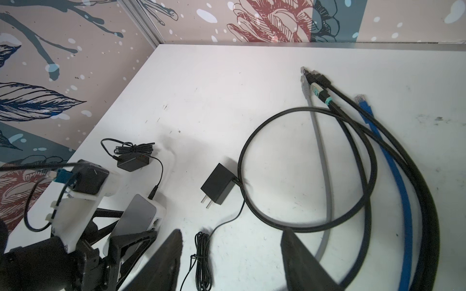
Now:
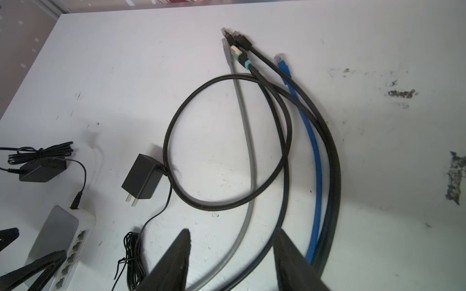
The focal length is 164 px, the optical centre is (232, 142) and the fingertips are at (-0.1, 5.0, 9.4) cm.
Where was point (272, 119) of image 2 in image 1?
[352, 153]
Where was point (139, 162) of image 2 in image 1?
[218, 170]
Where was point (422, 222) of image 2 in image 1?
out of view
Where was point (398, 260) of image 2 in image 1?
out of view
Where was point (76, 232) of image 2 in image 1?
[153, 218]
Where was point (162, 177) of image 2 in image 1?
[233, 188]
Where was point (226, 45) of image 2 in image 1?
[305, 81]
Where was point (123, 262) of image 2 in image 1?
[194, 258]
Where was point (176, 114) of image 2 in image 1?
[252, 134]
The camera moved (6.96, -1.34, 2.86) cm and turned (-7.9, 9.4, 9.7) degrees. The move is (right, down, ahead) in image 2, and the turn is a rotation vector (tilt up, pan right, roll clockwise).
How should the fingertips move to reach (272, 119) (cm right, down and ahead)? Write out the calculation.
Match in image 1: (352, 153)
Lens distortion: small
Corrected for the turn = (352, 153) rotated by (7.9, -9.4, -9.7) degrees = (314, 114)
Parallax in x = 314 − 272 = 42 px
Pixels from centre = 314 − 232 = 82 px
Depth = (focal length × move right − pixels from centre × move ahead) / parallax = (164 × 6.96 − 82 × 2.86) / 42 = (1141.44 − 234.52) / 42 = 906.92 / 42 = 21.6 cm
Right of the camera ≈ 5.4 cm
Down from the camera ≈ -2.9 cm
Offset = (right, down, depth) − fingertips = (5.4, -2.9, 21.6) − (-0.1, 5.0, 9.4) = (5.5, -7.9, 12.2) cm
Would the fingertips close on that exact spot? no
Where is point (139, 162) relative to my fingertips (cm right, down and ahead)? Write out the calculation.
Match in image 1: (218, 170)
Lens distortion: small
Corrected for the turn = (218, 170) rotated by (7.9, -9.4, -9.7) degrees = (194, 152)
Parallax in x = 194 − 139 = 55 px
Pixels from centre = 194 − 232 = -38 px
Depth = (focal length × move right − pixels from centre × move ahead) / parallax = (164 × 6.96 − (-38) × 2.86) / 55 = (1141.44 − (-108.68)) / 55 = 1250.12 / 55 = 22.7 cm
Right of the camera ≈ -12.8 cm
Down from the camera ≈ 2.6 cm
Offset = (right, down, depth) − fingertips = (-12.8, 2.6, 22.7) − (-0.1, 5.0, 9.4) = (-12.7, -2.4, 13.3) cm
Would the fingertips close on that exact spot? no
